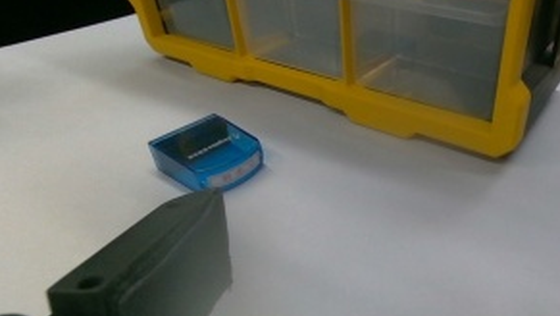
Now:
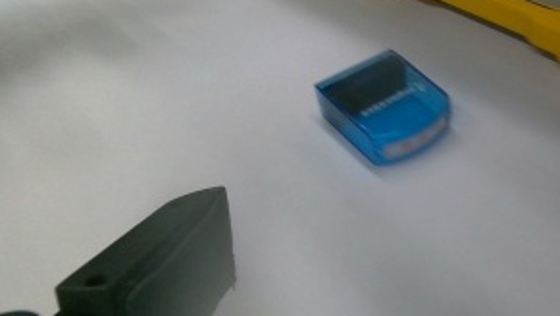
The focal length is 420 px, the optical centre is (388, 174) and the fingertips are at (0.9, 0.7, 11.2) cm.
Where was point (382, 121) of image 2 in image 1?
[205, 160]
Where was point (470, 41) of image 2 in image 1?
[282, 108]
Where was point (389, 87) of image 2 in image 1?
[212, 138]
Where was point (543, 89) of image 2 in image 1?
[335, 134]
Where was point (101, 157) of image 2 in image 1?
out of view
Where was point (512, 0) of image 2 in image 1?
[308, 76]
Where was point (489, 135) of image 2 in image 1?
[294, 166]
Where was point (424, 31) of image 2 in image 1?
[246, 104]
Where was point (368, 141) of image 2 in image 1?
[194, 177]
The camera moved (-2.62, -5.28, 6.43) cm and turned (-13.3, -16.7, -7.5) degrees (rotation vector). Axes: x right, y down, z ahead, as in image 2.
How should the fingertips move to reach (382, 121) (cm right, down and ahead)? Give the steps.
Same point in image 1: (205, 160)
Lens distortion: small
Corrected for the turn = (205, 160) rotated by (13.3, 16.7, 7.5) degrees = (343, 49)
Disparity in y = 49 - 121 = -72 px
Pixels from centre = 49 - 174 = -125 px
Depth = (focal length * move down - pixels from centre * move ahead) / disparity = (420 * (-5.28) - (-125) * 6.43) / (-72) = (-2217.6 - (-803.75)) / (-72) = -1413.85 / (-72) = 19.6 cm
Right of the camera = (x - centre x) * depth / focal length = (382 - 388) * 19.6 / 420 = -0.3 cm
Down from the camera = (y - centre y) * depth / focal length = (121 - 174) * 19.6 / 420 = -2.5 cm
Offset = (right, down, depth) - fingertips = (-0.3, -2.5, 19.6) - (0.9, 0.7, 11.2) = (-1.2, -3.2, 8.4) cm
Between the fingers? no
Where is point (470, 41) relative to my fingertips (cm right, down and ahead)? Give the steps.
Same point in image 1: (282, 108)
Lens distortion: small
Corrected for the turn = (282, 108) rotated by (13.3, 16.7, 7.5) degrees = (420, -1)
Disparity in x = 420 - 470 = -50 px
Pixels from centre = 420 - 388 = 32 px
Depth = (focal length * move right - pixels from centre * move ahead) / disparity = (420 * (-2.62) - 32 * 6.43) / (-50) = (-1100.4 - 205.76) / (-50) = -1306.16 / (-50) = 26.1 cm
Right of the camera = (x - centre x) * depth / focal length = (470 - 388) * 26.1 / 420 = 5.1 cm
Down from the camera = (y - centre y) * depth / focal length = (41 - 174) * 26.1 / 420 = -8.3 cm
Offset = (right, down, depth) - fingertips = (5.1, -8.3, 26.1) - (0.9, 0.7, 11.2) = (4.2, -9.0, 14.9) cm
Between the fingers? no
